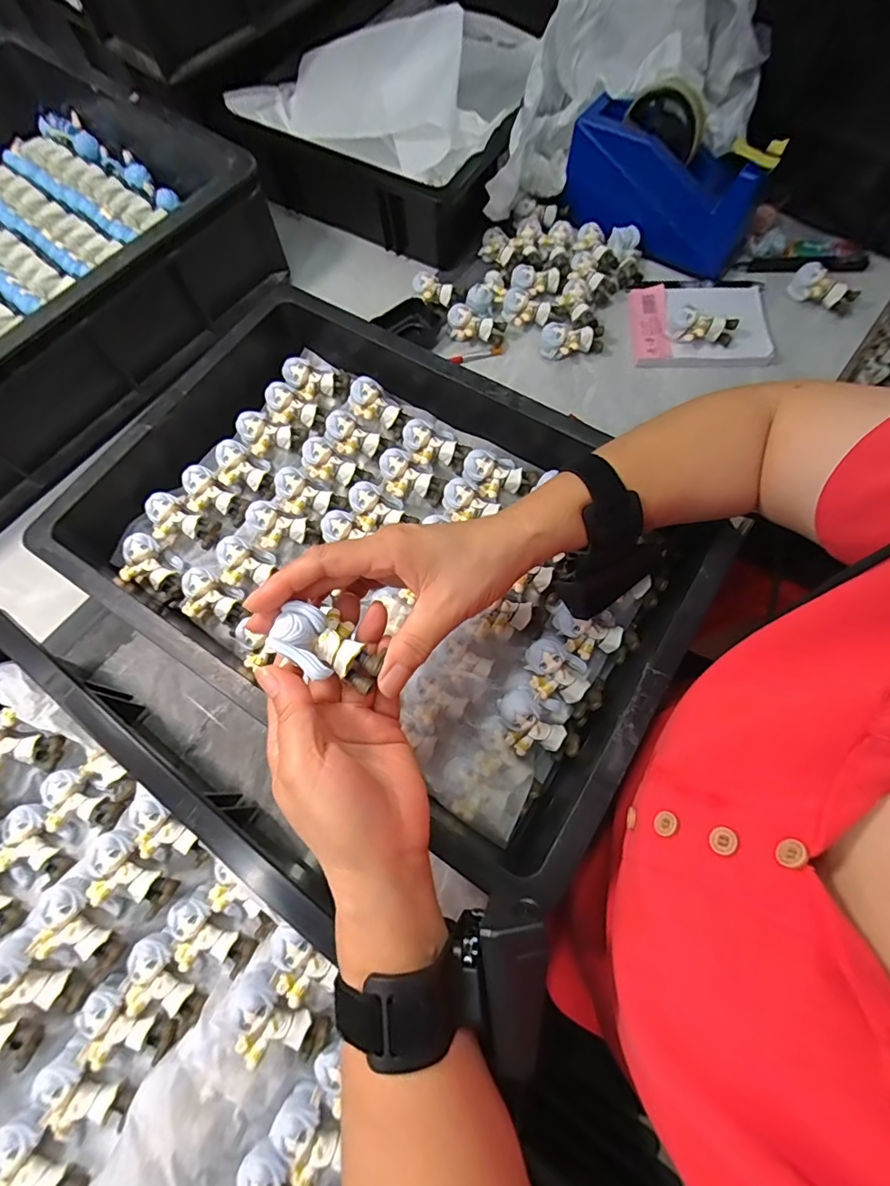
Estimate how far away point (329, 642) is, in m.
0.243
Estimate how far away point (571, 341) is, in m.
0.497
